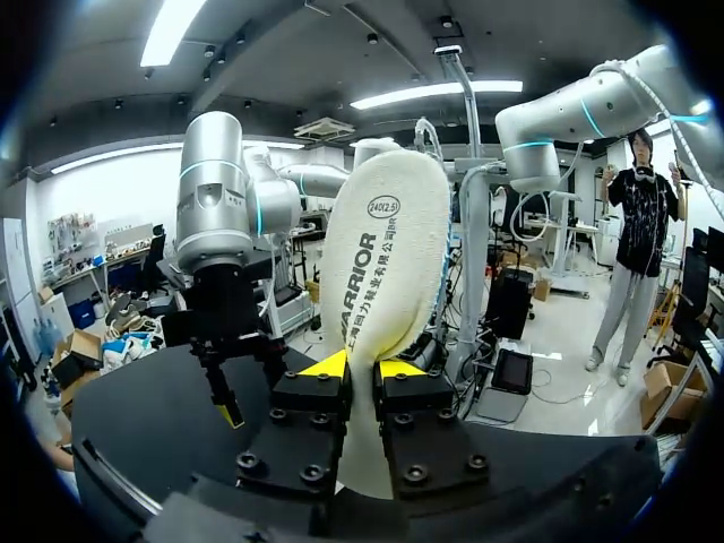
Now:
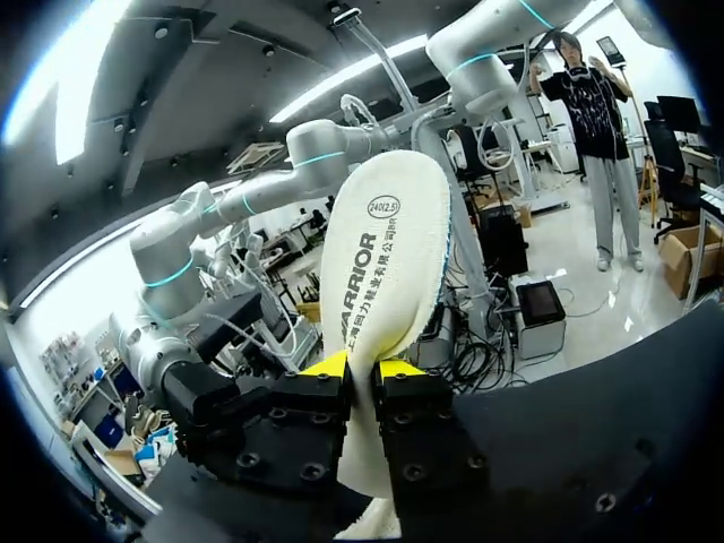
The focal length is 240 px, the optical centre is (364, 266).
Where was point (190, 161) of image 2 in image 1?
[263, 108]
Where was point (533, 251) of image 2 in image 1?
[535, 325]
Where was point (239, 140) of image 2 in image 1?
[315, 109]
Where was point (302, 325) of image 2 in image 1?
[304, 300]
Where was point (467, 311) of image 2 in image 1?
[450, 351]
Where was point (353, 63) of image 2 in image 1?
[446, 83]
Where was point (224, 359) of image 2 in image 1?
hidden
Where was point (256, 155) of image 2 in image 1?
[326, 129]
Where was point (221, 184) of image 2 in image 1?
[283, 142]
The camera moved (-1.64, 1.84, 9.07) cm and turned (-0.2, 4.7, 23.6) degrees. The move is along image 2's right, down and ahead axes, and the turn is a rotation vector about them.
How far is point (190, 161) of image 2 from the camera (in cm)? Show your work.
Same point in image 1: (263, 108)
Lens distortion: too large to triangulate
Depth by eye ≈ 368.0 cm
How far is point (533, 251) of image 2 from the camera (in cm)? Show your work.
Same point in image 1: (535, 325)
Lens distortion: too large to triangulate
Depth by eye ≈ 180.4 cm
